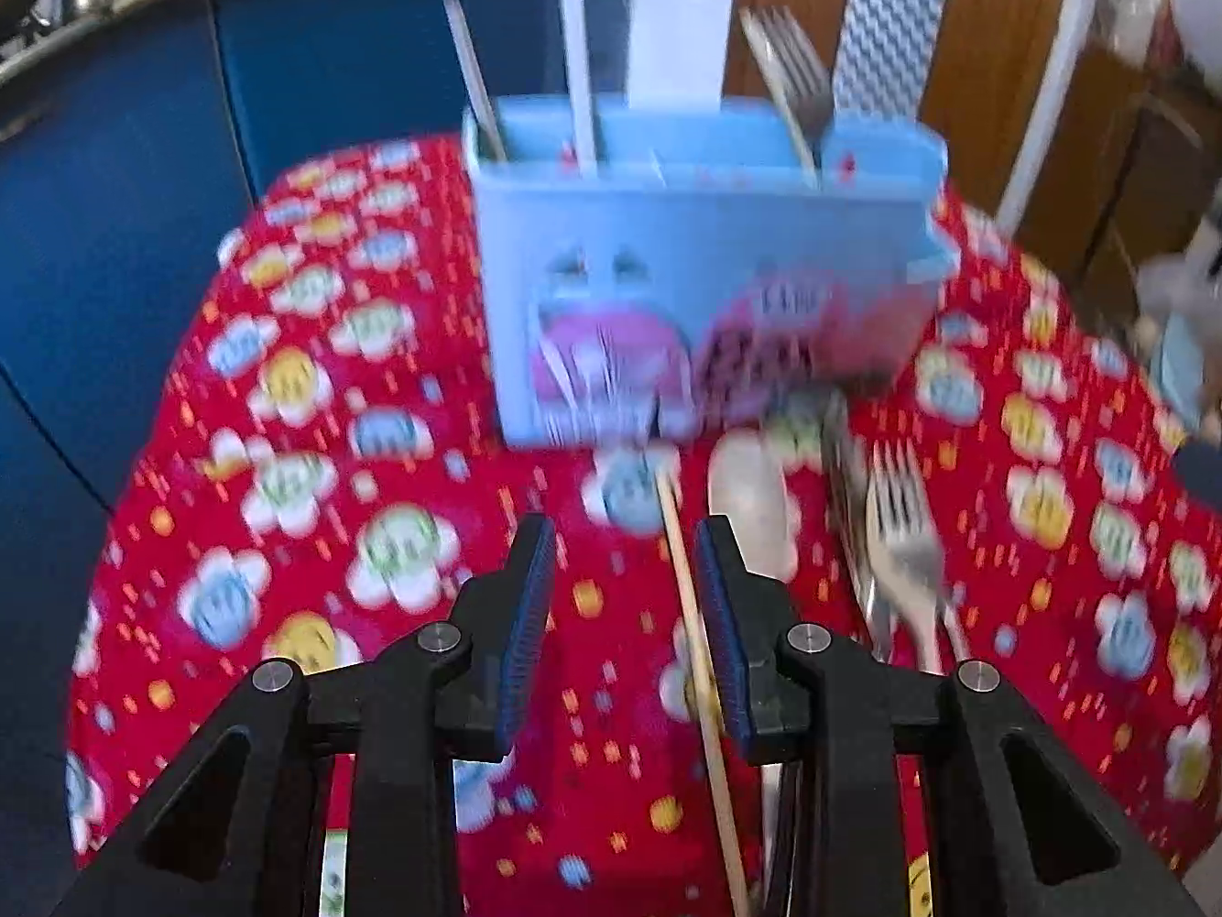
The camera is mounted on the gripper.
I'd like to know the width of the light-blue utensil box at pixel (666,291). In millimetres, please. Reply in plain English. It measures about 121 millimeters.
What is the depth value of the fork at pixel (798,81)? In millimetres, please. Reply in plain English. 189 millimeters.
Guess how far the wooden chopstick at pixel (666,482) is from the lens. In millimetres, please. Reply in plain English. It's 203 millimeters away.
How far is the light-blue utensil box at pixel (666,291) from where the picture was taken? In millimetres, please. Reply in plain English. Roughly 170 millimeters from the viewpoint.
